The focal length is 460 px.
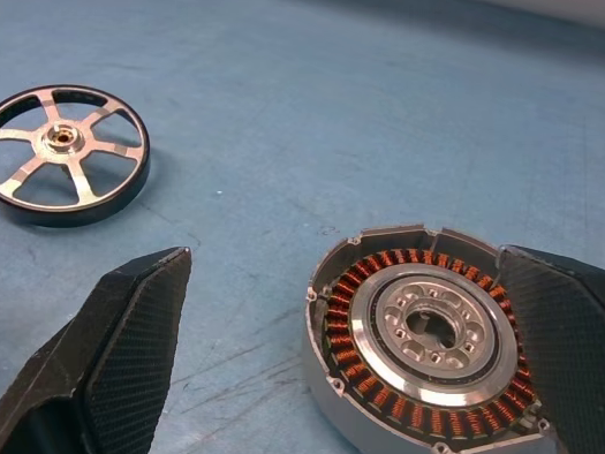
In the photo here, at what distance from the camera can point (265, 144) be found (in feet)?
0.932

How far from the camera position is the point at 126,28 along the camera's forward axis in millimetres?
403

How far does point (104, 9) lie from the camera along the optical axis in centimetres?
43.6

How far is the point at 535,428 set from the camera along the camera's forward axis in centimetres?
14.2

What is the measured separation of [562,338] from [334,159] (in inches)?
8.22

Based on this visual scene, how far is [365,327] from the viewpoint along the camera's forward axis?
0.535ft

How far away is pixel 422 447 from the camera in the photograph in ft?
0.446

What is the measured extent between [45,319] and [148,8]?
0.361m

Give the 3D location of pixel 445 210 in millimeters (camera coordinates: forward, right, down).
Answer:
(253, 79, -9)

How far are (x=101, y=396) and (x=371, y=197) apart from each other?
0.208m

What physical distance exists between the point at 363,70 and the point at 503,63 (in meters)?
0.129

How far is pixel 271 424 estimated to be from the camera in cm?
16.6

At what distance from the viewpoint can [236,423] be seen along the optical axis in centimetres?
16.5

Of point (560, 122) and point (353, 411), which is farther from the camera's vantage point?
point (560, 122)

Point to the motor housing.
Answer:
(428, 340)

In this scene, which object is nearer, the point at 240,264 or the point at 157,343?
the point at 157,343

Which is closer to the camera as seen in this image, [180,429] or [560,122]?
[180,429]

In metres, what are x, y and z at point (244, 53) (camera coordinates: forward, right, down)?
(0.374, -0.048, -0.144)
